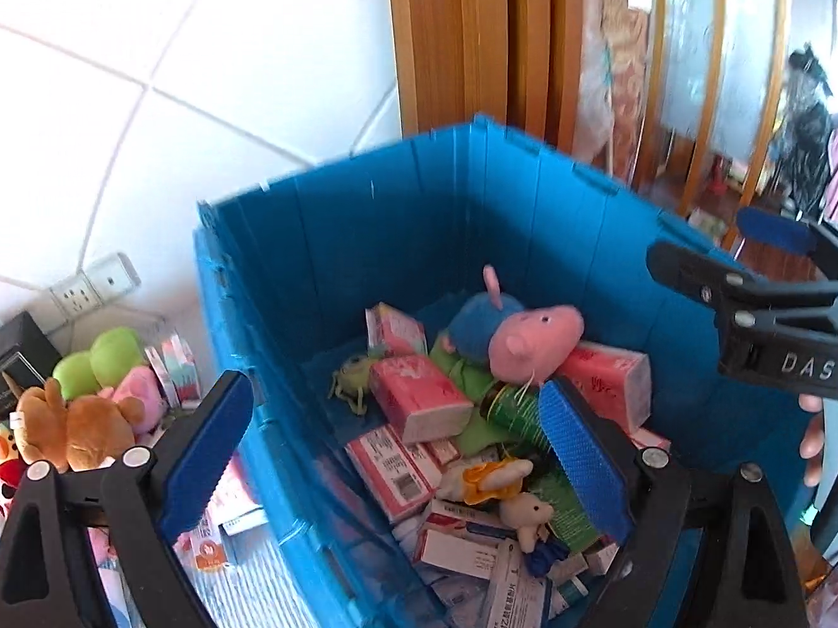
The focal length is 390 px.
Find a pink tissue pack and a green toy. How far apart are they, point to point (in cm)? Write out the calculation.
Pink tissue pack: pixel (609, 377), depth ≈ 34.4 cm
Green toy: pixel (350, 382), depth ≈ 49.7 cm
Gap across the image ≈ 28.1 cm
Depth gap = 49.7 − 34.4 = 15.3 cm
Distance = √(gap across the image² + depth gap²) = √(28.1² + 15.3²) = 32.0 cm
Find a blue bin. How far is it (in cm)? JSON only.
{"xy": [402, 223], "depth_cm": 53.5}
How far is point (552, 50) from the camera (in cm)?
73.8
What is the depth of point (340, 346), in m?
0.594
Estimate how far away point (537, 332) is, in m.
0.392
